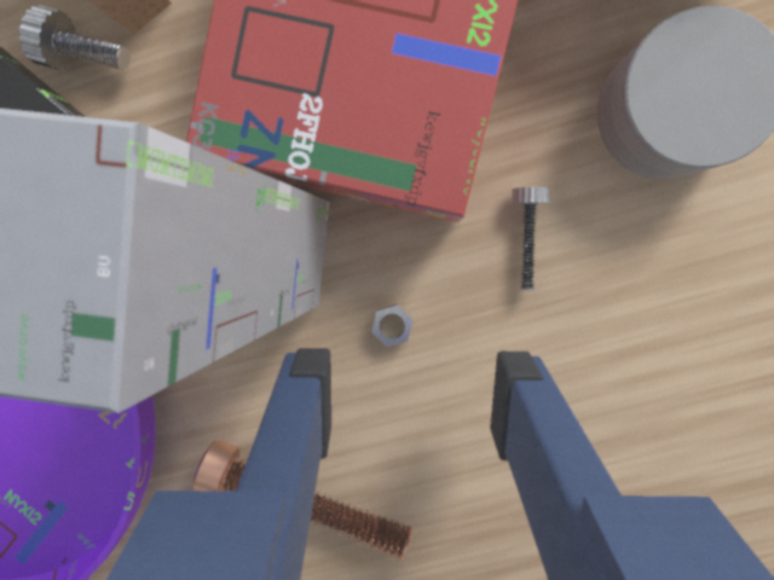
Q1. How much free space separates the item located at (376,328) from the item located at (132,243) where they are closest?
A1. 2.1cm

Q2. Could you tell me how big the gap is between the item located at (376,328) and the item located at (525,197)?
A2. 3.8cm

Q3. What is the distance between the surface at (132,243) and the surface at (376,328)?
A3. 12.8cm

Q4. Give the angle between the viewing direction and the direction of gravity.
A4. 6 degrees

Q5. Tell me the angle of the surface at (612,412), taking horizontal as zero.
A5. 0 degrees

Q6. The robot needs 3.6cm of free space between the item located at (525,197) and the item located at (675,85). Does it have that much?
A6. nope

